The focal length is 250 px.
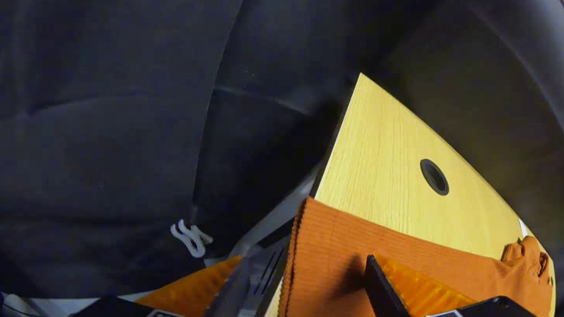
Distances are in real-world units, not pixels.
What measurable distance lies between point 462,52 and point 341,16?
0.162 meters

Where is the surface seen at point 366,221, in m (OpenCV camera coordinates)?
(0.053, 0.046, 0.147)

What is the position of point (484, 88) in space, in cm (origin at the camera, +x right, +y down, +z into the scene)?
(26.8, -11.0, 23.9)

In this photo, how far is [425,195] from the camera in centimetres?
21.0

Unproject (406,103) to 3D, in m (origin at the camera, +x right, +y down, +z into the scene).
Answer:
(0.176, -0.090, 0.317)

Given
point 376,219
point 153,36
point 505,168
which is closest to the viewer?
point 376,219

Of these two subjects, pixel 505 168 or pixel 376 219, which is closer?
pixel 376 219

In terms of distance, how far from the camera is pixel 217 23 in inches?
9.43

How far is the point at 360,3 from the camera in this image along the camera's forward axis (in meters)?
0.232

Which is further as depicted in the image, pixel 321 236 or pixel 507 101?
pixel 507 101

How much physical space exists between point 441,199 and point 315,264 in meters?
0.186

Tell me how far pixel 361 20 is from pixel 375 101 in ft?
0.393

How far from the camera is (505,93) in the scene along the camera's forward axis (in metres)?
0.226

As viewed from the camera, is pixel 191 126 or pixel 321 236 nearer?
pixel 321 236

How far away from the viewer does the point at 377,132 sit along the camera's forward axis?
0.761 feet

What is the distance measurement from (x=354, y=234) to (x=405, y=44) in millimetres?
270

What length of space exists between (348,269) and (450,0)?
1.069 ft

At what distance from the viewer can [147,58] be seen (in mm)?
225

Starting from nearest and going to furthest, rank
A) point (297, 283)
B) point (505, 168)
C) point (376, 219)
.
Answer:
point (297, 283) → point (376, 219) → point (505, 168)

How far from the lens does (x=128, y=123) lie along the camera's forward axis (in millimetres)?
279

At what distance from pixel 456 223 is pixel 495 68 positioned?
232 millimetres

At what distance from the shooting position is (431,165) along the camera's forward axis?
0.822 ft

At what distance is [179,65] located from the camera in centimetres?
26.1
